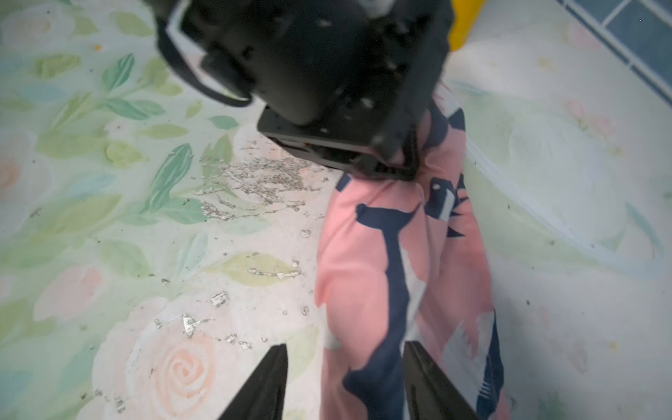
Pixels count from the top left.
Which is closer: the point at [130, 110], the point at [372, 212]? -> The point at [372, 212].
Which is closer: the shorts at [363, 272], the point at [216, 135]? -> The shorts at [363, 272].
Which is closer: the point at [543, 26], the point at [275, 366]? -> The point at [275, 366].
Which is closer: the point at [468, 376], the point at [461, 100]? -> The point at [468, 376].
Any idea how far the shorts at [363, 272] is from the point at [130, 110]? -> Approx. 10.3 inches.
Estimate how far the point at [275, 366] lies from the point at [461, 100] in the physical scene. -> Approx. 11.9 inches.
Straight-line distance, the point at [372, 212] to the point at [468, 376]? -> Approx. 4.7 inches.
